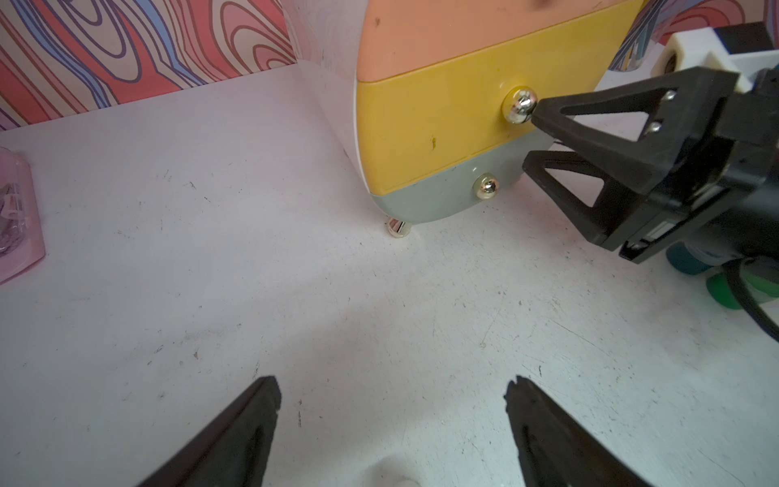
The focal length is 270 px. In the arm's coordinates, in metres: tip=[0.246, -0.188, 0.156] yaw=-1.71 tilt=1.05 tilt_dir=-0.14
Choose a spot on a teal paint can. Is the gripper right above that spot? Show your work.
Teal paint can: pixel (691, 262)
Spot straight below the gripper: (392, 414)
Offset right in the picture ≈ 0.290 m
Offset up in the picture ≈ 0.117 m
Picture right, in the arm's axes = (cos(yaw), sin(yaw)) = (cos(-1.71), sin(-1.71)) = (-0.139, -0.990)
Picture up, in the arm's axes = (-sin(yaw), cos(yaw)) = (0.990, -0.139)
Move = offset right × picture right + offset up × picture up = 0.290 × (-0.139, -0.990) + 0.117 × (0.990, -0.139) = (0.076, -0.303) m
Target = tip + move = (0.246, -0.188) + (0.076, -0.303) = (0.322, -0.491) m
Distance to move = √(0.076² + (-0.303)²) = 0.312 m
Lined up (within 0.02 m)? 0.312 ≥ 0.02, so no
